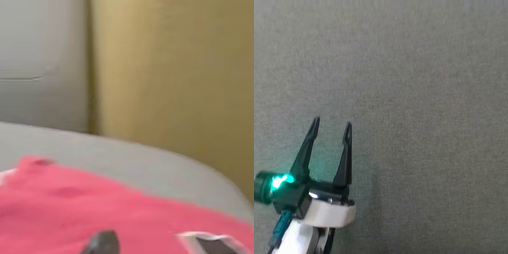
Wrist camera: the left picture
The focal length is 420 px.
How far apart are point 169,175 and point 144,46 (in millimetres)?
142

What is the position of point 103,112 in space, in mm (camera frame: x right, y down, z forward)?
(-27, -16, 529)

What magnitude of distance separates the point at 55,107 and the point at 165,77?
0.13 metres

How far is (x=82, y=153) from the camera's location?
353 mm

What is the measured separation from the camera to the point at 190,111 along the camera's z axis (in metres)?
0.44

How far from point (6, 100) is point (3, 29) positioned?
0.316 ft

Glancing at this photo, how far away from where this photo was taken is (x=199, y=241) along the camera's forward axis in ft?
0.75

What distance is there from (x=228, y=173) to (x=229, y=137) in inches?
2.04

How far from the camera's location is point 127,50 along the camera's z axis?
47.1cm

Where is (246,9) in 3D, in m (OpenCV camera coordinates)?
(0.106, -0.102, 0.381)

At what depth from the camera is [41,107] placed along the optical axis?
0.47 m

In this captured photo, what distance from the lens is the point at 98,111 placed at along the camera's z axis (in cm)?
54.5

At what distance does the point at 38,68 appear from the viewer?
489mm

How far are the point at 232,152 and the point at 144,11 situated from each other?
17.2 cm

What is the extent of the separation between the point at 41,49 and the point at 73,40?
2.64 inches

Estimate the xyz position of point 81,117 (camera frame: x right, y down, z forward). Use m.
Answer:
(-0.052, -0.009, 0.513)

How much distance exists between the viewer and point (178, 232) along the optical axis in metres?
0.23

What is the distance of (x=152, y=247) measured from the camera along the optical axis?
21.6cm
